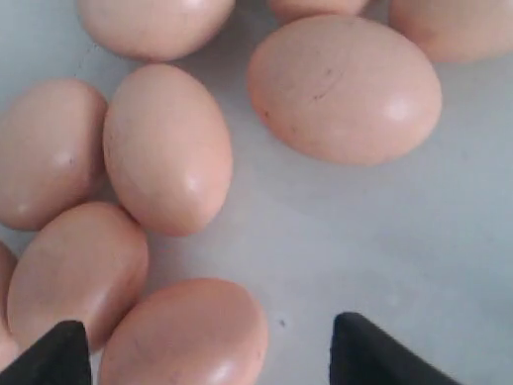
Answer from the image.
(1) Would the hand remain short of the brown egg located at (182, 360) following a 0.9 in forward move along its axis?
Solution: no
